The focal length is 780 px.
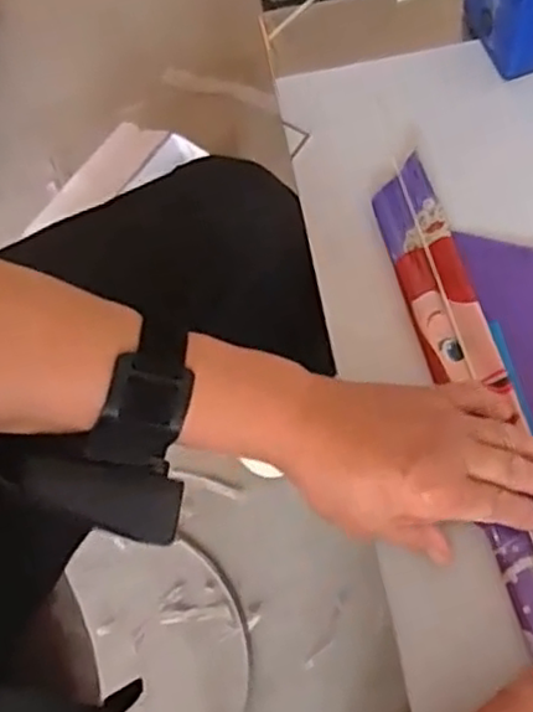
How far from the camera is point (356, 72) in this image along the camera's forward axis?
539 millimetres

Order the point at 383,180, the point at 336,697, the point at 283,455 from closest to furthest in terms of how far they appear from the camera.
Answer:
the point at 283,455
the point at 383,180
the point at 336,697

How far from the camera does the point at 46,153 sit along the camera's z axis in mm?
1098

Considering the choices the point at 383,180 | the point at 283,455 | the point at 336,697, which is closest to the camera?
the point at 283,455

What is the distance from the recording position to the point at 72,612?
0.49 metres

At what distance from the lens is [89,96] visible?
109.4 centimetres

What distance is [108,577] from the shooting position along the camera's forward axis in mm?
899

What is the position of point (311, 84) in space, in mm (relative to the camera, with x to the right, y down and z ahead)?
(34, -184, 540)

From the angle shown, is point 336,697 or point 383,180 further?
point 336,697

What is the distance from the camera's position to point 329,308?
51.7 centimetres

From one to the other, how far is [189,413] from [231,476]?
553 mm

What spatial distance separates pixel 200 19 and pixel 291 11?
567 millimetres

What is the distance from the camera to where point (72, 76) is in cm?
109.5

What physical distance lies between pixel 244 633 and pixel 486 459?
0.55m

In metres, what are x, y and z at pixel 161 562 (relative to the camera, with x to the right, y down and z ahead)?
(-0.110, 0.230, 0.897)

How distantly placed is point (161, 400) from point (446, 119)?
0.29 m

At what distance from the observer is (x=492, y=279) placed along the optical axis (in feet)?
1.55

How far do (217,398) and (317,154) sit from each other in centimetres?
22.1

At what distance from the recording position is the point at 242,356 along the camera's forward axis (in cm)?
39.4

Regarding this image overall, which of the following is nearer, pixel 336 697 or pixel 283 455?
pixel 283 455

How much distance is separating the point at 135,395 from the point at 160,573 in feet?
1.90

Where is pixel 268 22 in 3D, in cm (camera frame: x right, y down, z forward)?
(0.5, -23.3, 56.1)
